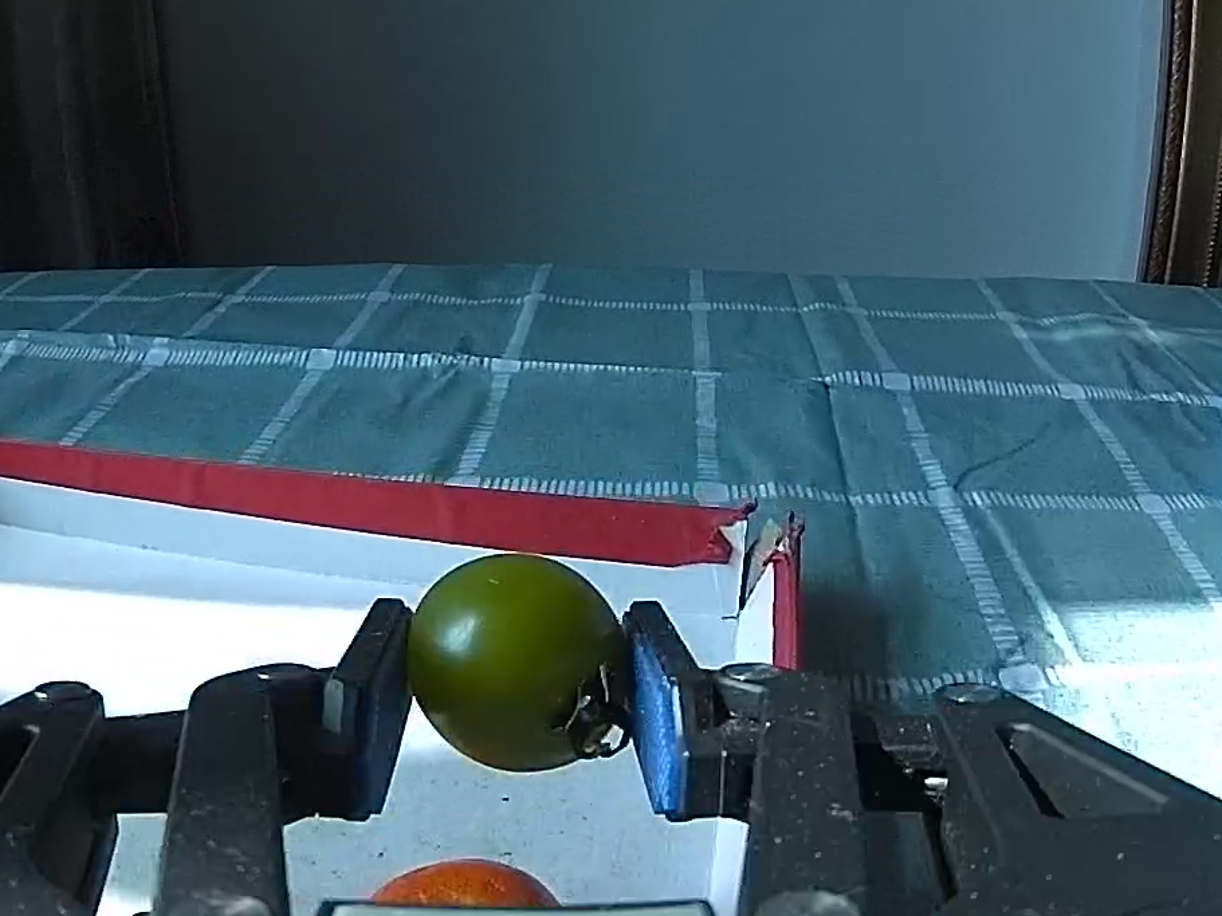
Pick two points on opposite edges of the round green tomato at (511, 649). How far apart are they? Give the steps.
Actual size: about 2.8 cm
Edge pixels: (463, 753), (553, 561)
Size in pixels = sqrt((553 - 463)^2 + (753 - 561)^2) = 212 px
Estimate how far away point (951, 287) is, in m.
0.560
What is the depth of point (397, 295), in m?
0.566
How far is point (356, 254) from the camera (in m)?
1.272
